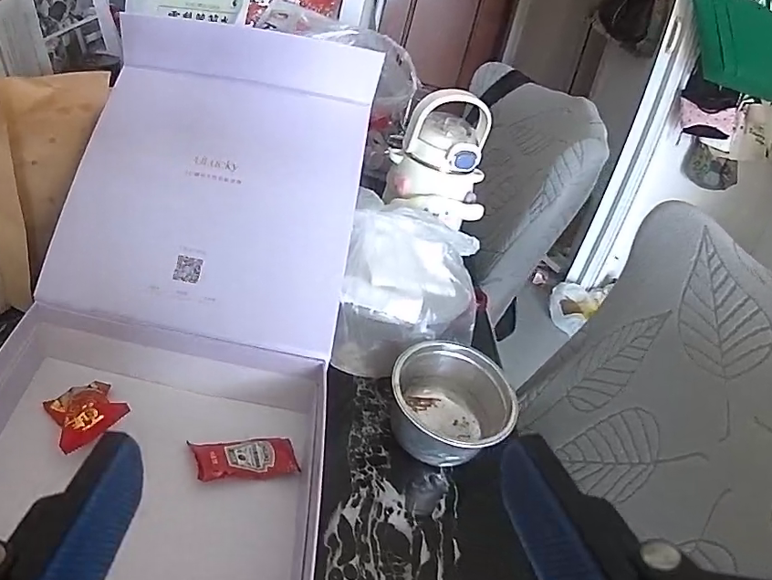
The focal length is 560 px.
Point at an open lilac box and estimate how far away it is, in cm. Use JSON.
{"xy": [311, 532], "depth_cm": 28.6}
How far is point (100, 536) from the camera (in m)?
0.089
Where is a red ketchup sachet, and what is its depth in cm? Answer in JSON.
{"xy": [245, 459], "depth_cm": 36.8}
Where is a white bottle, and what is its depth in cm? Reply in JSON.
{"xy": [439, 153], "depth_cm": 57.0}
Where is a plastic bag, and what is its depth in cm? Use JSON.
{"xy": [402, 286], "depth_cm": 42.1}
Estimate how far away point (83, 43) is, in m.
0.667
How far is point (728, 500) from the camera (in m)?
0.325
